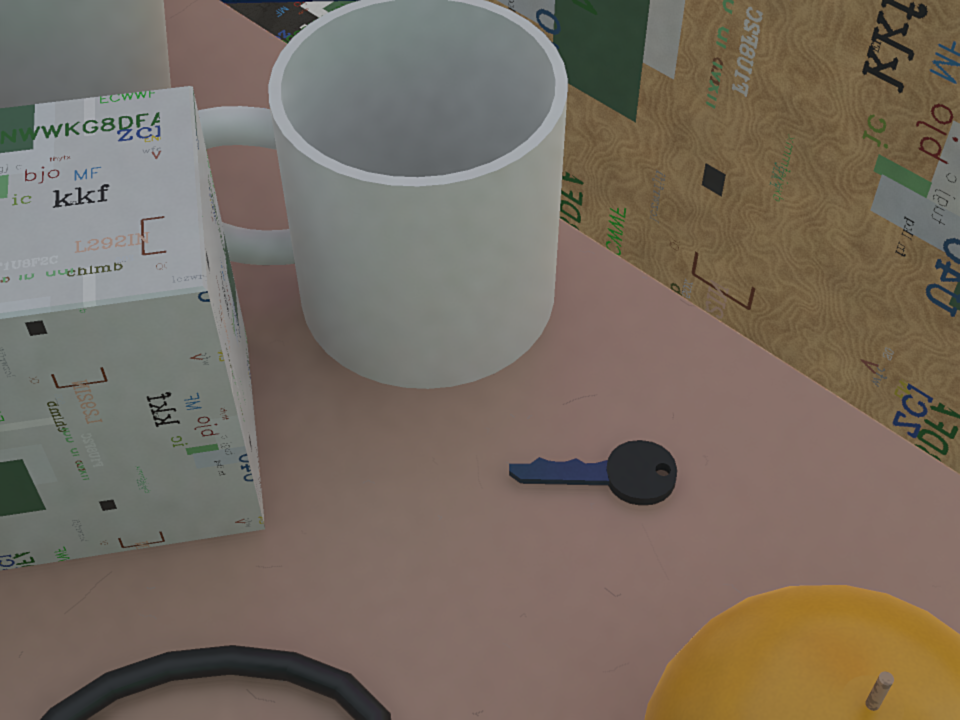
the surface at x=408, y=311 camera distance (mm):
339
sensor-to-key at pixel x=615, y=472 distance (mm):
343
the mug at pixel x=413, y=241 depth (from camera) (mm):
319
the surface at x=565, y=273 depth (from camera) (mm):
391
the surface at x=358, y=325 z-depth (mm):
350
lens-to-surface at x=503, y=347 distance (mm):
361
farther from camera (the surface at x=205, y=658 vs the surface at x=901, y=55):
surface at x=901, y=55
